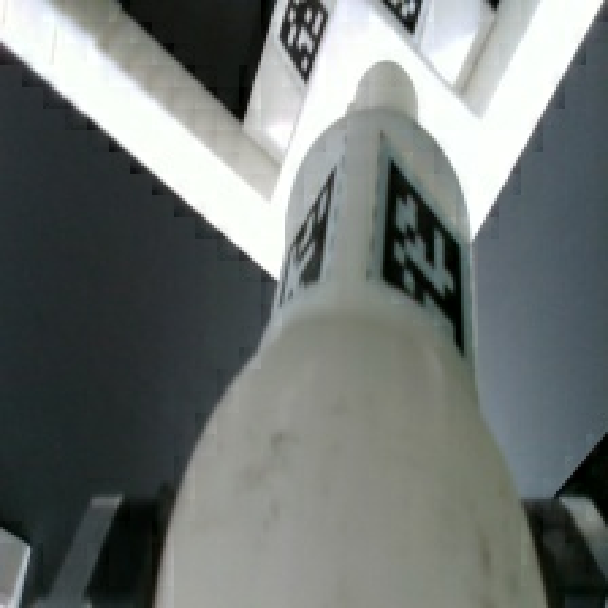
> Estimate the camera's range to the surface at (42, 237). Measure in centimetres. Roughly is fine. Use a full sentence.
Seen from the camera, the surface at (42, 237) lies at a depth of 25 cm.
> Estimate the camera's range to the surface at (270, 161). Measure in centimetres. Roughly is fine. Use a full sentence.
Seen from the camera, the surface at (270, 161) lies at a depth of 21 cm.
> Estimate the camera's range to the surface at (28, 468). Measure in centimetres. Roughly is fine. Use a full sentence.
Seen from the camera, the surface at (28, 468) lies at a depth of 31 cm.
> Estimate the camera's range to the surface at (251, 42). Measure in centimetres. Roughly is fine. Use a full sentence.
Seen from the camera, the surface at (251, 42) lies at a depth of 21 cm.
